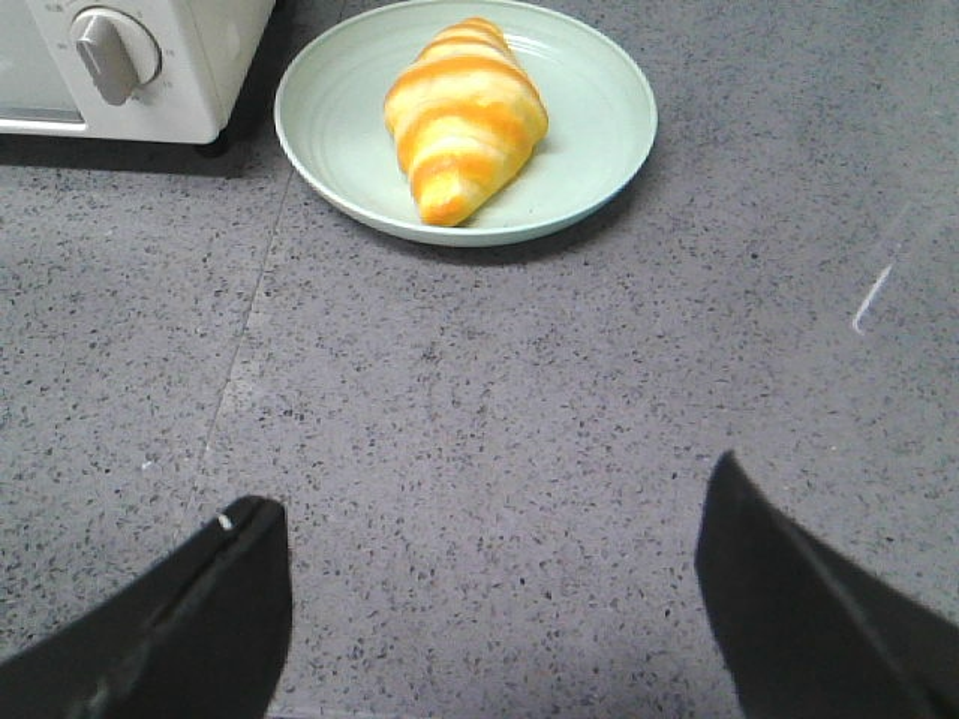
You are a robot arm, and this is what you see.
To point right at the plate at (x=597, y=96), I need to shift 63 mm right and 54 mm up.
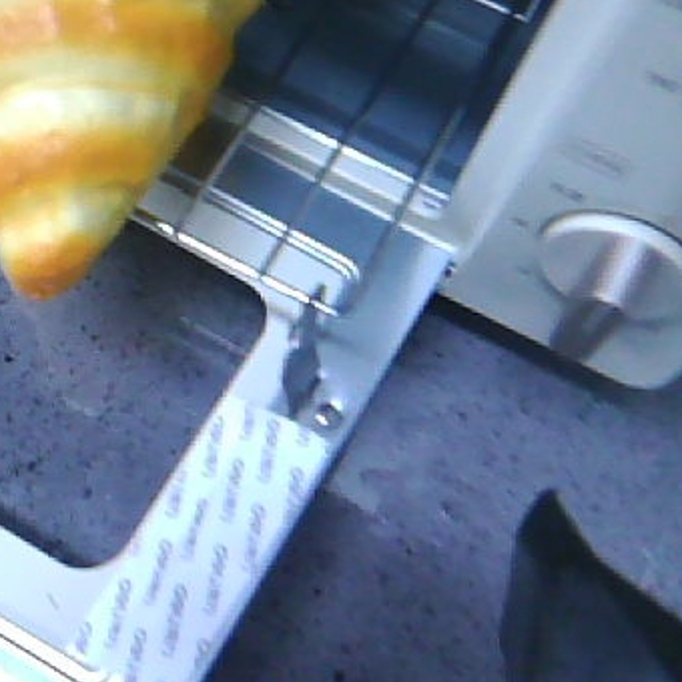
To point right at the bread at (x=65, y=19), I need to shift 35 mm left and 62 mm up.
